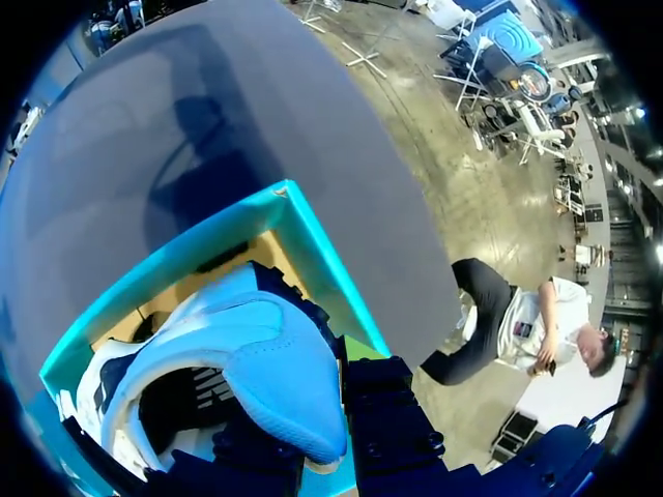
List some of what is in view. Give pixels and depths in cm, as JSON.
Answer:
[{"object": "box wall", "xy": [312, 238], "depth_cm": 13.2}]

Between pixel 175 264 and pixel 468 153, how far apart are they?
218.8cm

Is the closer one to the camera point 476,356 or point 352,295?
point 352,295

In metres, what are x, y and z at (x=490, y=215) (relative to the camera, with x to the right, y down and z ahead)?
(1.506, -0.354, 1.626)

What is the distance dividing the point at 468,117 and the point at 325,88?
7.605 feet

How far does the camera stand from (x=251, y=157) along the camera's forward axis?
0.816 ft

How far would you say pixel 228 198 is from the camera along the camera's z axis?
0.240 meters

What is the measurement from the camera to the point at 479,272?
81.3 cm

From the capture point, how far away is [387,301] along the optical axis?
309 millimetres

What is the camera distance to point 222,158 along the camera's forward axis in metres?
0.236

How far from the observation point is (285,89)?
26.1 centimetres

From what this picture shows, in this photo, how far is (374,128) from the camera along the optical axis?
309 mm

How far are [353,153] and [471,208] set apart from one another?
169.5cm

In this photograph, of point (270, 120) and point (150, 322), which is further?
point (270, 120)

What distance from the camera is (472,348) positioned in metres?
0.811

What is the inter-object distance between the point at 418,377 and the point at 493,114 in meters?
2.900

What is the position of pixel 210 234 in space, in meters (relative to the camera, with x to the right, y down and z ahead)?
(-0.078, -0.013, 0.128)

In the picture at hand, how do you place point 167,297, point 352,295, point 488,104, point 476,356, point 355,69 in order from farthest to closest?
point 488,104
point 355,69
point 476,356
point 167,297
point 352,295
